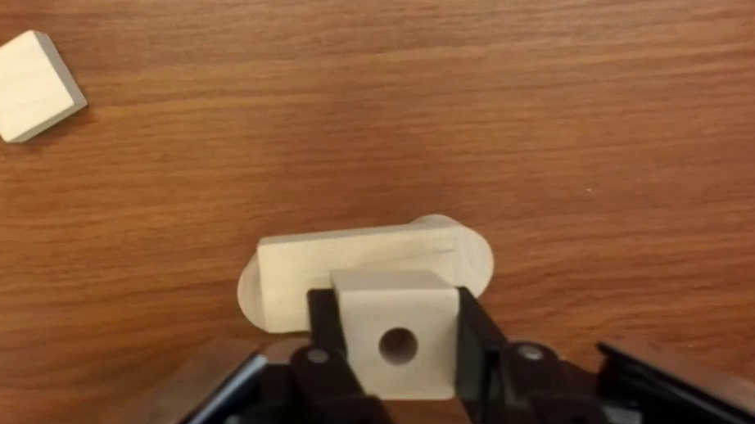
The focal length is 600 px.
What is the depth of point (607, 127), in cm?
21.8
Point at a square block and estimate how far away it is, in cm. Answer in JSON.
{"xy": [20, 78], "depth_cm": 21.6}
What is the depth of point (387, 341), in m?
0.163
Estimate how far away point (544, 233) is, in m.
0.227
